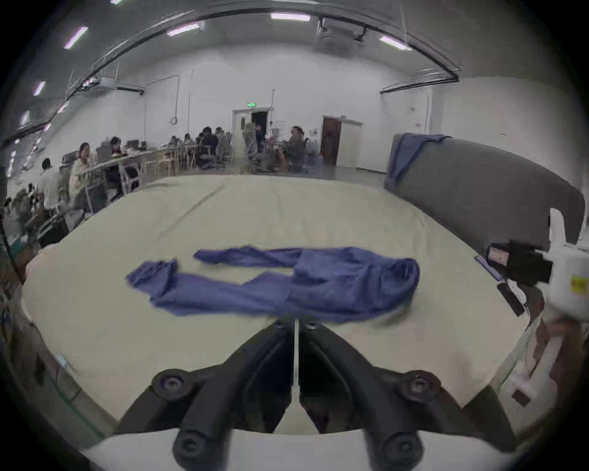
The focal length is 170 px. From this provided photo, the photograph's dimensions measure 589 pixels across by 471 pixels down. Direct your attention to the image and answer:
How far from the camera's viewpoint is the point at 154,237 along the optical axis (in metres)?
0.44

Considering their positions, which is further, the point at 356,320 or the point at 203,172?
the point at 203,172

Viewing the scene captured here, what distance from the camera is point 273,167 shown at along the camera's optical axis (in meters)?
4.05

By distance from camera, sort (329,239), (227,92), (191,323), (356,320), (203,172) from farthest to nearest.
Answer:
(227,92), (203,172), (329,239), (356,320), (191,323)

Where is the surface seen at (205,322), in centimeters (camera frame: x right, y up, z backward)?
(-15.0, -14.5, -24.6)

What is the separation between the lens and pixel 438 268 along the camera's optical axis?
423 millimetres

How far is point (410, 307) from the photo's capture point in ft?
0.99

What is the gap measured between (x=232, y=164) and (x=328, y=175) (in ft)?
9.76

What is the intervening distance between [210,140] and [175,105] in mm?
4108

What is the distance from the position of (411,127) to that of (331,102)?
3944mm

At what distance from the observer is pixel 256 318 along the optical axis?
27.0 cm

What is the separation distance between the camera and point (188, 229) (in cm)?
49.7

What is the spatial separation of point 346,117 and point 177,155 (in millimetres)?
6311

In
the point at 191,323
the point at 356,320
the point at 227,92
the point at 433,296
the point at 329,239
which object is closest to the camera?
the point at 191,323

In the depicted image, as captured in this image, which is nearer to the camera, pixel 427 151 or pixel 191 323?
pixel 191 323

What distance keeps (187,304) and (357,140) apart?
25.874ft

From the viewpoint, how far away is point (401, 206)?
0.95m

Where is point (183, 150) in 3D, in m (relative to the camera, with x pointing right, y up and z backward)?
(-3.235, 2.504, -4.022)

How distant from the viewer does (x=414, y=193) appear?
3.223 feet

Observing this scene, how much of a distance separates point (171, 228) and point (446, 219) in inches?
49.93

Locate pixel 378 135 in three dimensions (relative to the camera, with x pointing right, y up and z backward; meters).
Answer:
(3.611, 4.374, -6.226)

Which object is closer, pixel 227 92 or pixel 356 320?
pixel 356 320

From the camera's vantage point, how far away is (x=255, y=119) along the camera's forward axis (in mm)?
5681
